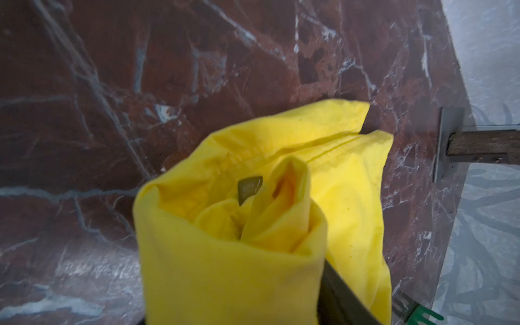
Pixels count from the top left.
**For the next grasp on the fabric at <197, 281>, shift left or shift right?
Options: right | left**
left

